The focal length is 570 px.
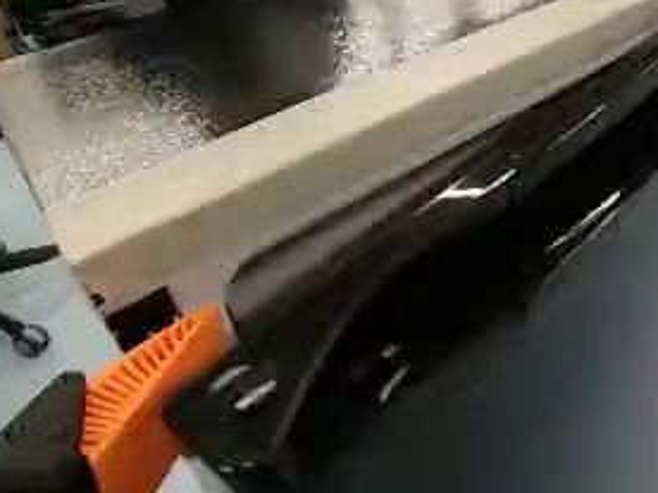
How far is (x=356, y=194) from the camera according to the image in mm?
210

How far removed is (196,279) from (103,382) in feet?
0.136

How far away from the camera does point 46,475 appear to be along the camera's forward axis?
0.127 metres

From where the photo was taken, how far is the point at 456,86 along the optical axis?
22.2 centimetres

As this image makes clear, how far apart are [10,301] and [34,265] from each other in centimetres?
18.6

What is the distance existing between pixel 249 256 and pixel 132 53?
248 mm

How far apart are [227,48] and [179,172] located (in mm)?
163

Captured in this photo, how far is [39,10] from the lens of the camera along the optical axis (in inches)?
171.25

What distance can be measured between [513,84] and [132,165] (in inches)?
6.12

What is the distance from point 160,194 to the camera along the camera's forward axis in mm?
196

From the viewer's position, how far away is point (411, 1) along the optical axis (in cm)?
36.0

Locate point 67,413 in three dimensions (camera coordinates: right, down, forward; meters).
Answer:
(-0.056, 0.036, 0.144)

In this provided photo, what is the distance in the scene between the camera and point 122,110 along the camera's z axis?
0.283m

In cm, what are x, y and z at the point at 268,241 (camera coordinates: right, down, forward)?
(-1.9, -0.2, 19.9)

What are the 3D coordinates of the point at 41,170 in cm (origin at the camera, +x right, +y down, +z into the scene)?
(-10.5, -3.0, 23.8)

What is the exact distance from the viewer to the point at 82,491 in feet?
0.426

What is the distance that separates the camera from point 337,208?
207 millimetres
